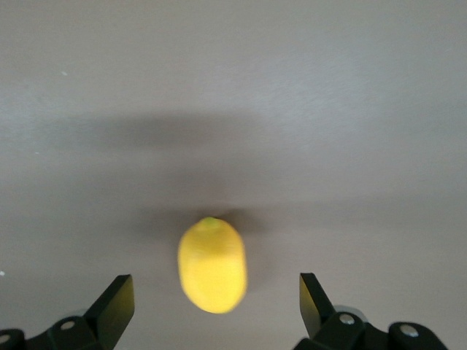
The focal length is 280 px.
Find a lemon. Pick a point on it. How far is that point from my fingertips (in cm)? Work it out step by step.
Where the fingertips would meet: at (216, 278), depth ≈ 16.4 cm
Lemon: at (212, 266), depth ≈ 23.3 cm
Forward = object depth − fingertip depth = 23.3 − 16.4 = 6.9 cm
Right of the fingertips ≈ -0.8 cm
Down from the fingertips ≈ 1.5 cm
Straight-line distance = √(forward² + right² + down²) = √(6.9² + (-0.8)² + 1.5²) = 7.1 cm
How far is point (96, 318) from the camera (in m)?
0.113
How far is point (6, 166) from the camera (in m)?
0.274
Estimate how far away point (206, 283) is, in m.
0.235
